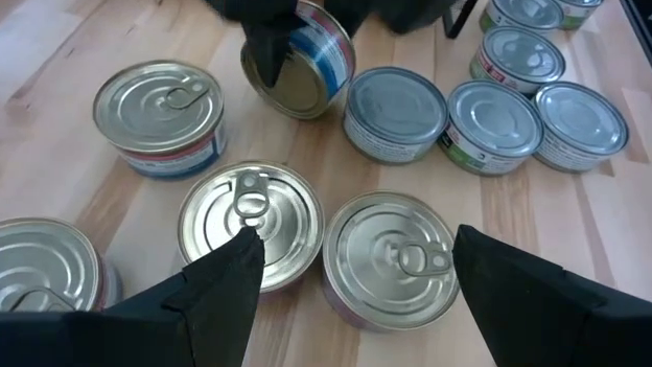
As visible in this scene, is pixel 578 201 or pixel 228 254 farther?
pixel 578 201

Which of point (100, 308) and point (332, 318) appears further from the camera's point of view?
point (332, 318)

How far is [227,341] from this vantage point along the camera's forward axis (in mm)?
76

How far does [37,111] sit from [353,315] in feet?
1.000

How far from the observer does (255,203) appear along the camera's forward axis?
8.76 inches

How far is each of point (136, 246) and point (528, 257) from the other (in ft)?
0.795

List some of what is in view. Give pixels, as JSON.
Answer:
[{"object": "gold-topped tins", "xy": [249, 221]}]

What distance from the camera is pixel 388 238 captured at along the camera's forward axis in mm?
220

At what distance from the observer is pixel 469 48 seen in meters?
0.401

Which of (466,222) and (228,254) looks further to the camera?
(466,222)

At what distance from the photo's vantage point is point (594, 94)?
0.331 metres

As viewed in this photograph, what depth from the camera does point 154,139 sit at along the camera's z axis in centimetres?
23.5

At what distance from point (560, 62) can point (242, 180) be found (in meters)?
0.350

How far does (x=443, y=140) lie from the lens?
30.6cm

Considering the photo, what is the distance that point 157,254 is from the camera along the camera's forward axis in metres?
0.236

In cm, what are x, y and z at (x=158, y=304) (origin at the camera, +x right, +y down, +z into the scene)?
(-3.0, 2.2, 6.0)

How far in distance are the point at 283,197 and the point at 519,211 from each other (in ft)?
0.688

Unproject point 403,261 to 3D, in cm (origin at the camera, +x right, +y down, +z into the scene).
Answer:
(4.9, 4.9, 21.3)
